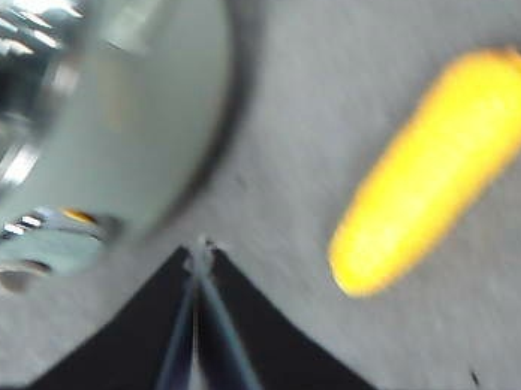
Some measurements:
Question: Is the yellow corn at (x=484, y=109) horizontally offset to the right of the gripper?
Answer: yes

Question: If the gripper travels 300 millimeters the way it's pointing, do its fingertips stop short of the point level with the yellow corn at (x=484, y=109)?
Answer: no

